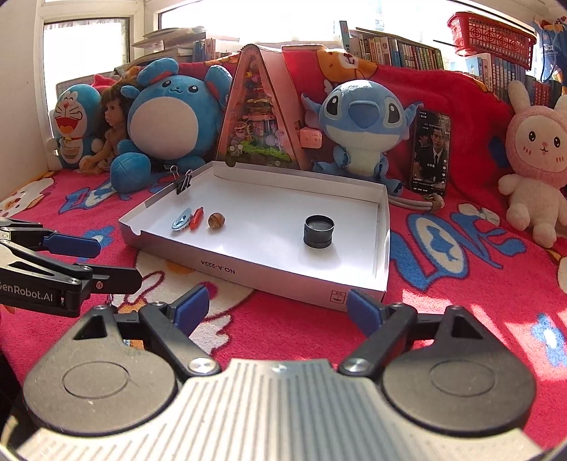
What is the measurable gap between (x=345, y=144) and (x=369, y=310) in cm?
35.8

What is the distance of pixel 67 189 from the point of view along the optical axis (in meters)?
0.445

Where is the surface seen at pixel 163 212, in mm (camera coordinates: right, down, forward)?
(-166, -19, 348)

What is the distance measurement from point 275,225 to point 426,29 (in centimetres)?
62.3

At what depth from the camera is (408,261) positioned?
0.908 ft

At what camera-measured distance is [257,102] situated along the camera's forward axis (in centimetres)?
43.1

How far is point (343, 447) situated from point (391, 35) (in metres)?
0.632

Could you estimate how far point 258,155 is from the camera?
0.468 meters

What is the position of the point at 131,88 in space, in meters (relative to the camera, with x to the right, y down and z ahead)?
(-0.310, -0.285, 0.431)

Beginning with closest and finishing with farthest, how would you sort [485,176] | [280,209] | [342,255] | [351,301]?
[351,301] < [342,255] < [280,209] < [485,176]

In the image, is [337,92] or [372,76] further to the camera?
[372,76]

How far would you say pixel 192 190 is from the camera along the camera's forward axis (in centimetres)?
40.7

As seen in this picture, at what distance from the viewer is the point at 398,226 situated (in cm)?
33.4

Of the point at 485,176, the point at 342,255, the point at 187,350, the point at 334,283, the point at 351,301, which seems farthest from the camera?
the point at 485,176

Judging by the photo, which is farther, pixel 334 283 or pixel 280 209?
pixel 280 209

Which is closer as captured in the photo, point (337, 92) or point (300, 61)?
point (337, 92)

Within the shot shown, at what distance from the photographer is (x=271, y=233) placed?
0.321 meters

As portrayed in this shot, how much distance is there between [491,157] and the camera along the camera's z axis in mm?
390

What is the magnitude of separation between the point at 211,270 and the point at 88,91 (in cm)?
62.5

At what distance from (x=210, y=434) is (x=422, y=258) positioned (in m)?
0.301

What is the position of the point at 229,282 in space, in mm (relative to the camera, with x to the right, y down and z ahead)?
(-50, 55, 250)

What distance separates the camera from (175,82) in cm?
43.1

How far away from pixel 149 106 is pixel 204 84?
118 mm
